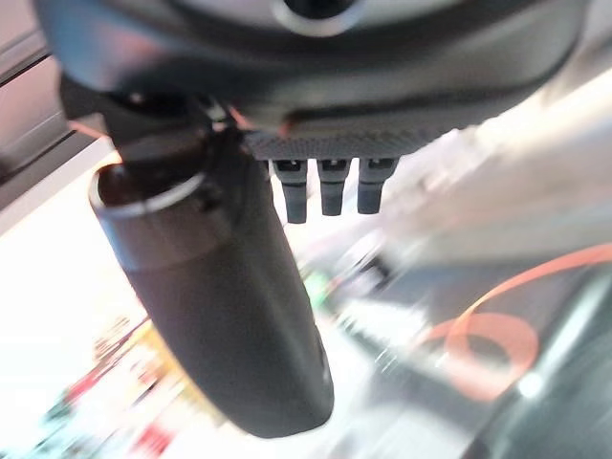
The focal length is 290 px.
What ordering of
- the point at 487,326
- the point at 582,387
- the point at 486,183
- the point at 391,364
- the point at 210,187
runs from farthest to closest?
the point at 486,183
the point at 391,364
the point at 487,326
the point at 582,387
the point at 210,187

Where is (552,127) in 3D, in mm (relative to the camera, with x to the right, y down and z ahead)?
(333, -151, 388)

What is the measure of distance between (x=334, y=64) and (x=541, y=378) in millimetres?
242

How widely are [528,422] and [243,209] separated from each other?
0.224 m

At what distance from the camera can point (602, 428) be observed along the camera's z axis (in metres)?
0.147

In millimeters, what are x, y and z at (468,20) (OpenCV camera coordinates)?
(23, -31, 41)

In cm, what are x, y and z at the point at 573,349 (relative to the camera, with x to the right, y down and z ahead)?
(17.6, 7.3, 18.8)

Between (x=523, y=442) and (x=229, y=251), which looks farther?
(x=523, y=442)

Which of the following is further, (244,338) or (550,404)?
(550,404)

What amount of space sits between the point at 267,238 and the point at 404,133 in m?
0.039

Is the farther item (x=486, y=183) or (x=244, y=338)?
(x=486, y=183)

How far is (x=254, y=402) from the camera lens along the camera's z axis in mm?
85

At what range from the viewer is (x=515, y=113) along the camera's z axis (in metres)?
0.417

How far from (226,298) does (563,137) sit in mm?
503

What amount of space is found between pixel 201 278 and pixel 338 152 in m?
0.045

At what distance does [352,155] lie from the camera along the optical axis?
0.246 feet

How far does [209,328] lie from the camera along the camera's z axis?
0.227ft

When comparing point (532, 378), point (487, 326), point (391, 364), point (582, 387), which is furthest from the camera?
point (391, 364)

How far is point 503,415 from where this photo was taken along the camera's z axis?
0.631 ft

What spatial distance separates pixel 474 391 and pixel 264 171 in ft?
0.810

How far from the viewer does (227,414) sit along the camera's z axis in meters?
0.087

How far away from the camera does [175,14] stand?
0.040 meters

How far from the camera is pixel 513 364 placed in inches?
8.41
